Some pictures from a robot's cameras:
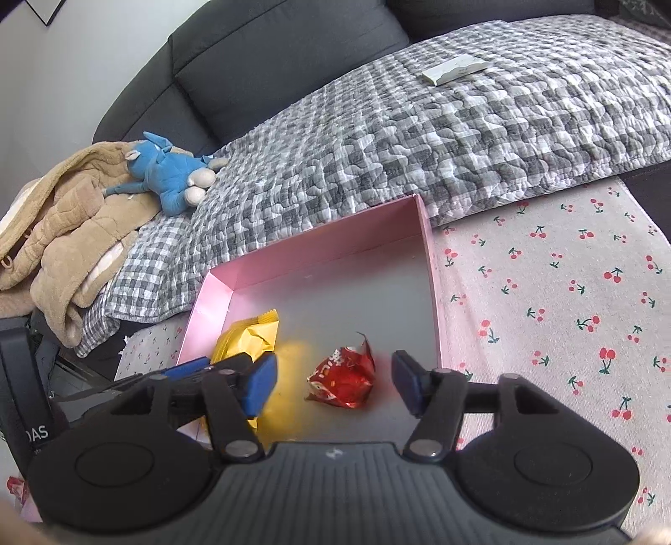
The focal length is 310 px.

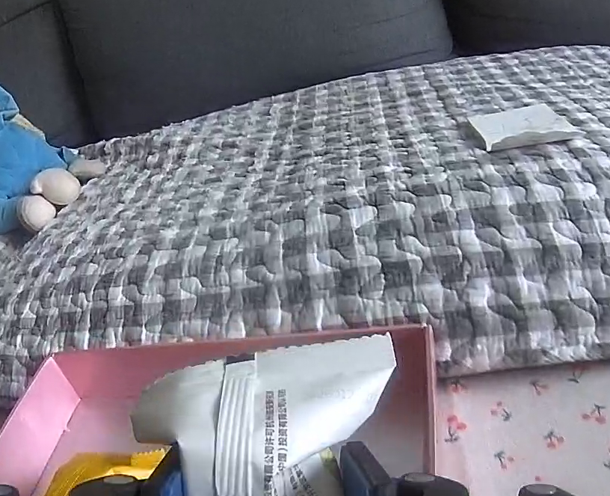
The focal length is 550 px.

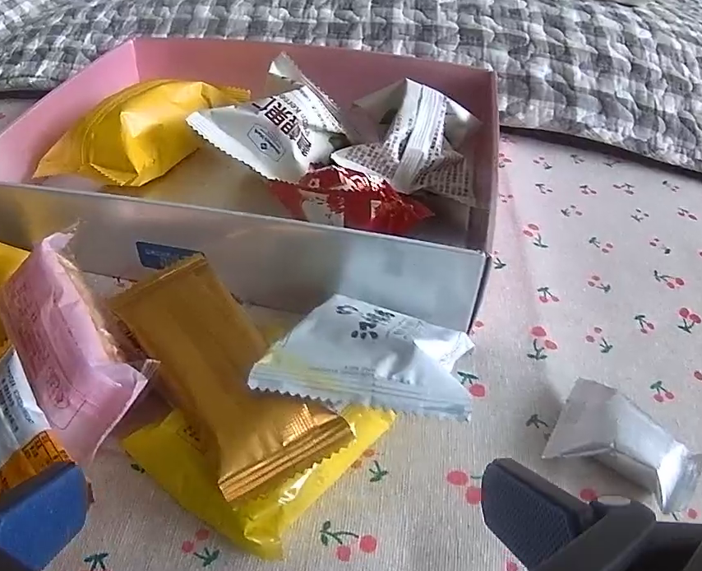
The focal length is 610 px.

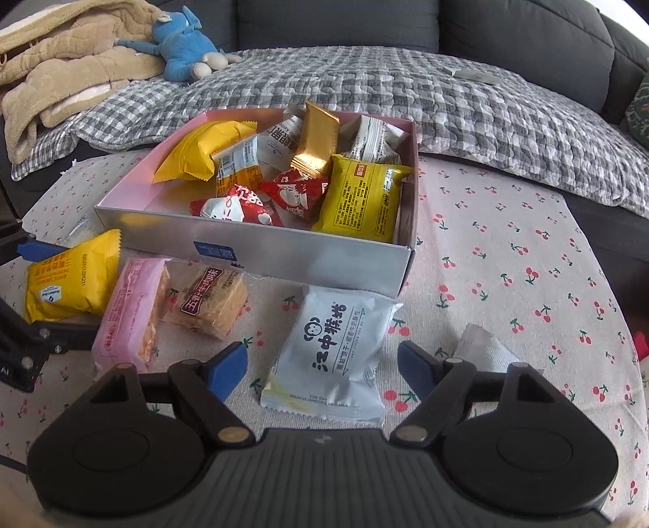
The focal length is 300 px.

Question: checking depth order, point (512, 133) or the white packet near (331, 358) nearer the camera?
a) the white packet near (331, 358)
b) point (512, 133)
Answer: a

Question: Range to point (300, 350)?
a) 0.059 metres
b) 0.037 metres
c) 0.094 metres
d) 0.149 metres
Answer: d

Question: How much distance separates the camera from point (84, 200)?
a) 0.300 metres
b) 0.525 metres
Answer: a

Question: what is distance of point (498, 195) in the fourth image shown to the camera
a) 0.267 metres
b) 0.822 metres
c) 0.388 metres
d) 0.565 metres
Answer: a

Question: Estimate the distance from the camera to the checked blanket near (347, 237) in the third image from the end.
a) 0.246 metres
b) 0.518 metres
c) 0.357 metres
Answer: c

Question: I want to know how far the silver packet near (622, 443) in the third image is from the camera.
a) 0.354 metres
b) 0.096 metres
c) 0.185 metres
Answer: c

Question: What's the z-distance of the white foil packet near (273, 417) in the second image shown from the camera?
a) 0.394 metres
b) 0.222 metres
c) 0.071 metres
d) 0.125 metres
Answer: d

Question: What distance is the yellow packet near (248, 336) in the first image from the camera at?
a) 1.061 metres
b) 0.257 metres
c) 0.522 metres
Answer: b

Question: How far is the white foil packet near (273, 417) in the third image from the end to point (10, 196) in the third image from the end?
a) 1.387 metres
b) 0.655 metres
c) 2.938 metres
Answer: b

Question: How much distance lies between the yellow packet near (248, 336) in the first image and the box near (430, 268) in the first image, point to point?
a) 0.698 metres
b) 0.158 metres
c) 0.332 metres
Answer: b

